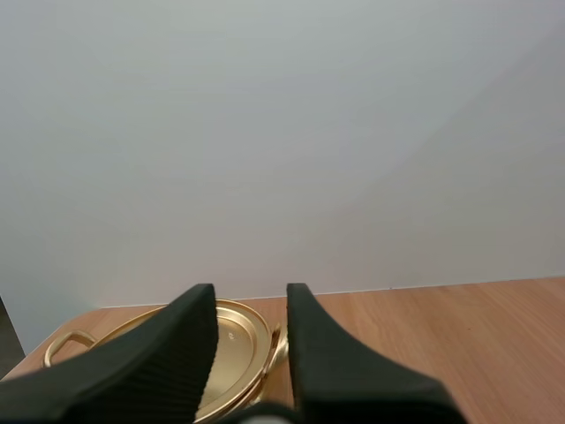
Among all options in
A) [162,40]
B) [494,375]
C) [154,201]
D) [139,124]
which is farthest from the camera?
[154,201]

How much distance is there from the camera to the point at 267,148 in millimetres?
442

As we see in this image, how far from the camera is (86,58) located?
0.40 meters

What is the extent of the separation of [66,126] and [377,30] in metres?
0.40

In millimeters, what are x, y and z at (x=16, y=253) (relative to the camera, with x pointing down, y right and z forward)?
(62, -396, 494)

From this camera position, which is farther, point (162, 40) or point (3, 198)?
point (3, 198)

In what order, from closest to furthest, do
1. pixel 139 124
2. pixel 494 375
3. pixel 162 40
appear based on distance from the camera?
pixel 494 375, pixel 162 40, pixel 139 124

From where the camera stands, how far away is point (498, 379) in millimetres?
327

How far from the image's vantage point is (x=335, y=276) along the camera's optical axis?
501 mm

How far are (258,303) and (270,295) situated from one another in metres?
0.02

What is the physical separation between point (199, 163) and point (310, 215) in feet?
0.53

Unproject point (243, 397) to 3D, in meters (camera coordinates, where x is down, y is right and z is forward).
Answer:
(0.134, -0.033, 0.247)

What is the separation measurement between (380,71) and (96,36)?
0.34 m

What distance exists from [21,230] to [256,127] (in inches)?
14.40

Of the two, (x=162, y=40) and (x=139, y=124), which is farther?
(x=139, y=124)

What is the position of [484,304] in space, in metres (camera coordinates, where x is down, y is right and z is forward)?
(0.122, 0.256, 0.446)

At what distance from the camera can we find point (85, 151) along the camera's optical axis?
443 millimetres

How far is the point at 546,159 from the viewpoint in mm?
444

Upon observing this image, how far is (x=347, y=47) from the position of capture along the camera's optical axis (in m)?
0.40

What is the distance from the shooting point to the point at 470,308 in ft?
1.44

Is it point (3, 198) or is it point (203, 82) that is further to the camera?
point (3, 198)

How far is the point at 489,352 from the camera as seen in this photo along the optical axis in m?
0.36

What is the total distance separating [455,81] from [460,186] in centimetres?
13.5
